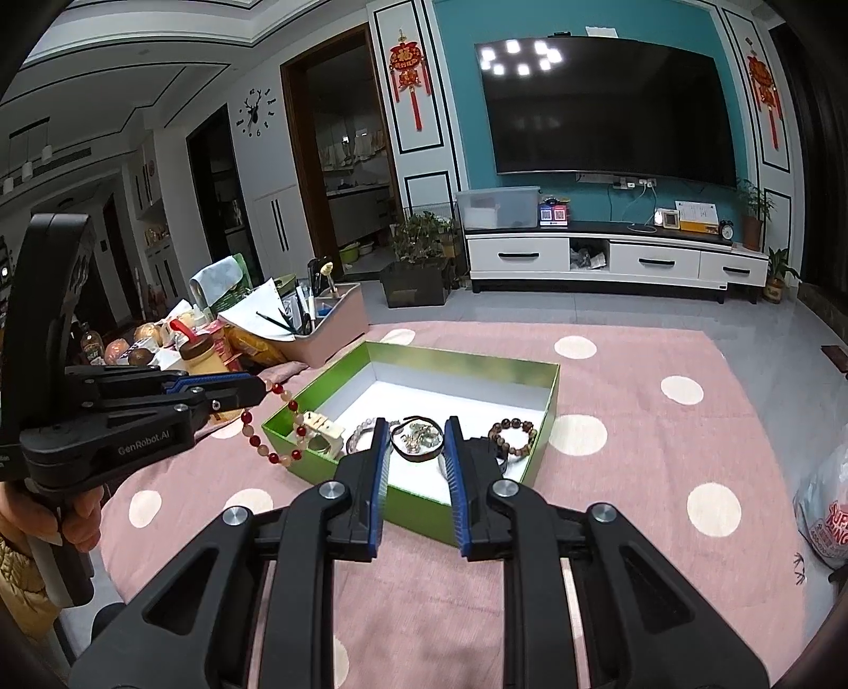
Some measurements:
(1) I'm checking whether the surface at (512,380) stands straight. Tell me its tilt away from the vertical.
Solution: about 1 degree
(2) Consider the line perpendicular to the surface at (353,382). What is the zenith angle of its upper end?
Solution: about 89 degrees
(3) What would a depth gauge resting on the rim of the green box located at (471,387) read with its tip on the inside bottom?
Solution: about 7.0 centimeters
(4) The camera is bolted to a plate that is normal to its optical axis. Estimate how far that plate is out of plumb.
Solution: about 28 degrees
